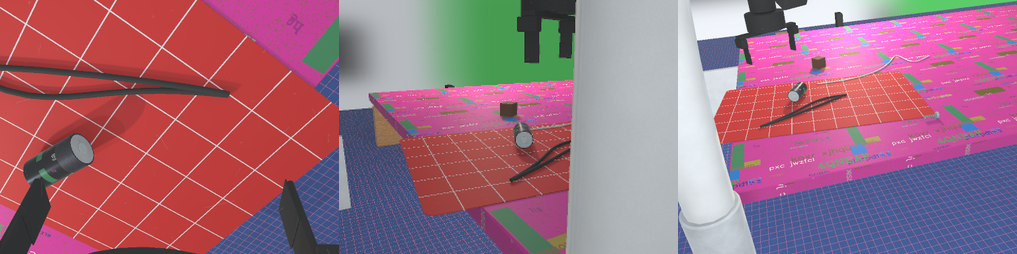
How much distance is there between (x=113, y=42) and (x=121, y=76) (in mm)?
29

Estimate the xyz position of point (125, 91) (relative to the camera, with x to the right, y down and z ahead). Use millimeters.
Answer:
(-39, -32, 300)

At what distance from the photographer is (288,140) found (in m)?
0.324

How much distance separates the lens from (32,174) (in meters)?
0.325

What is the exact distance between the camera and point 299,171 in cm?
34.3

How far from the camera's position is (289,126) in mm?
316

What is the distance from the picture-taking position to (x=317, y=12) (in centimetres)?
26.1

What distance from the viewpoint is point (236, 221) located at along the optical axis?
0.387m

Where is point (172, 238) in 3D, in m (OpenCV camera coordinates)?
(0.004, 0.134, 0.410)

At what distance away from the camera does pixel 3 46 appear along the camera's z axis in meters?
0.290

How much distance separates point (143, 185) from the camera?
1.201 ft

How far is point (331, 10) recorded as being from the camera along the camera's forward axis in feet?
0.852

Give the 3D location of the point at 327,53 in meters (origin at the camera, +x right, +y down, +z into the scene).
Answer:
(0.130, -0.061, 0.277)
